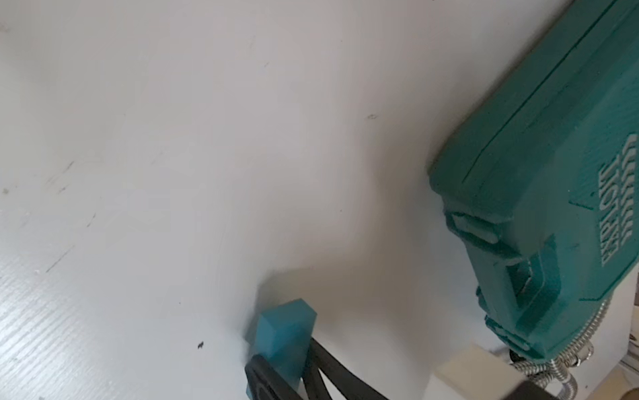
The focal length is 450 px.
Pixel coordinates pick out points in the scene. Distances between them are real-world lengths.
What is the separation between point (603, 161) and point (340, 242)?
6.46 inches

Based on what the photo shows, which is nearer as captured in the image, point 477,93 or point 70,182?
point 70,182

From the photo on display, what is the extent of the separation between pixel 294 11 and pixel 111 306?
14.8 cm

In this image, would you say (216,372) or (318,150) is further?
(216,372)

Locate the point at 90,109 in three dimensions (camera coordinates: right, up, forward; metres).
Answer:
(-0.085, 0.032, 0.153)

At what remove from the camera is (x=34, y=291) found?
0.165 metres

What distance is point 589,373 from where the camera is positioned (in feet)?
2.578

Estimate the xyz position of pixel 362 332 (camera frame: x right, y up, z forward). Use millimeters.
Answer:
(27, -89, 339)

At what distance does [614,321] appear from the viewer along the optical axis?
0.746 metres

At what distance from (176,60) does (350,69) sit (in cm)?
9.2

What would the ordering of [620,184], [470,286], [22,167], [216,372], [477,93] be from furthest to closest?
[470,286] → [620,184] → [477,93] → [216,372] → [22,167]

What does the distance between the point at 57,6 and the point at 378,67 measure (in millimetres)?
156

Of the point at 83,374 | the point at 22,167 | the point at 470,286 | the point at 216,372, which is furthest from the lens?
the point at 470,286

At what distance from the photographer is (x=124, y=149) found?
0.551 feet

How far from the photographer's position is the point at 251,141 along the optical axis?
20.7 centimetres

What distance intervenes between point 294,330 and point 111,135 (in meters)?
0.151

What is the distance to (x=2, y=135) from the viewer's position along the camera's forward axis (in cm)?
13.6

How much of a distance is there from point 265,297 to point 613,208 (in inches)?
9.94

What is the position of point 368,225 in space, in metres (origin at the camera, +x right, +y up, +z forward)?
(0.027, -0.015, 0.291)

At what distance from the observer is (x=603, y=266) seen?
15.87 inches

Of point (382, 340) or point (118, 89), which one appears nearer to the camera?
point (118, 89)

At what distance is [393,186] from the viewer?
289 millimetres

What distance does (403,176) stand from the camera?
29.2 cm
